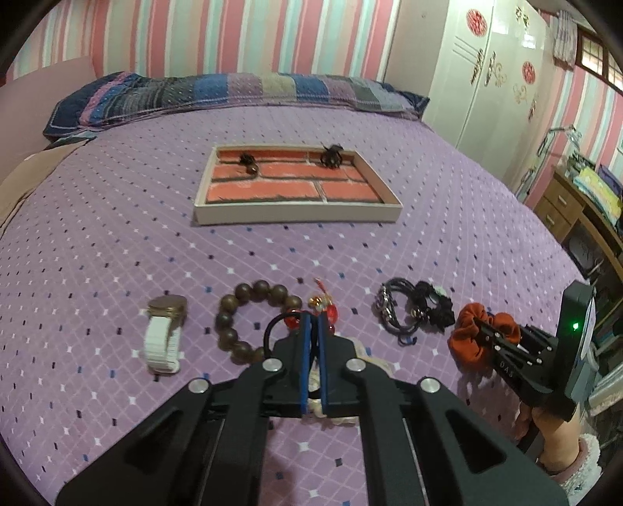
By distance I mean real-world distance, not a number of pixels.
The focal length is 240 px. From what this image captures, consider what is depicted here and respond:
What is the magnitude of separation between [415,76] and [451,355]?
5.490 feet

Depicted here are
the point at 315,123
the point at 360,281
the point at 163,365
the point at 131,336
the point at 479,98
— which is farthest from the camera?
the point at 479,98

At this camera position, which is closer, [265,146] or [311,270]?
[311,270]

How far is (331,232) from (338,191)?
0.126 metres

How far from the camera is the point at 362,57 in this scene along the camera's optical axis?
1.331 m

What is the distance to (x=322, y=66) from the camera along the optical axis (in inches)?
53.18

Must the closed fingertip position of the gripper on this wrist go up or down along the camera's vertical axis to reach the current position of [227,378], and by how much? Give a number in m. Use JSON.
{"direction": "down", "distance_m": 0.076}

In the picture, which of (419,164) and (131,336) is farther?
(419,164)

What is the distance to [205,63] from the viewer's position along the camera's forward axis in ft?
3.692

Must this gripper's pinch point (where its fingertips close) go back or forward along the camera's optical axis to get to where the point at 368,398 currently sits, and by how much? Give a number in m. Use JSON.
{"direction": "back", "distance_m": 0.071}

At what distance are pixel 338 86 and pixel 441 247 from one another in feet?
3.628

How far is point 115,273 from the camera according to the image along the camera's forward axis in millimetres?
237

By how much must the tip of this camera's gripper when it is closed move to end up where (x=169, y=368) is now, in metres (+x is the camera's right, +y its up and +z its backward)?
(-0.125, -0.064, -0.036)

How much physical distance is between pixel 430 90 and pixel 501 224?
43.85 inches

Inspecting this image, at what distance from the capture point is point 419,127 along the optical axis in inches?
42.78

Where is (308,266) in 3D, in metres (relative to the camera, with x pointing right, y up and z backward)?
(-0.004, -0.013, -0.297)

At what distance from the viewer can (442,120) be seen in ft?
4.004

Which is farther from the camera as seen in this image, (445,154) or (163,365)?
(445,154)

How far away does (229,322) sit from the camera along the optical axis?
0.218 m

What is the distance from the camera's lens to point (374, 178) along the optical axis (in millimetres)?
467

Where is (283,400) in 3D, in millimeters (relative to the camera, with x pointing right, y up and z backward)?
(-9, -45, -65)

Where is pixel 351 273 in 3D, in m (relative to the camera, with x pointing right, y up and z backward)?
(0.049, -0.022, -0.298)

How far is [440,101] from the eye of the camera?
3.680 ft

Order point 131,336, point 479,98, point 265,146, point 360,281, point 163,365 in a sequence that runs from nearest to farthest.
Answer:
point 163,365 → point 131,336 → point 360,281 → point 265,146 → point 479,98

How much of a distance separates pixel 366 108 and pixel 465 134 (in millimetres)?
855

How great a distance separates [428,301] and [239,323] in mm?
228

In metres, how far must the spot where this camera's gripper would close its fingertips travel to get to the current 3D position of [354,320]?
0.134
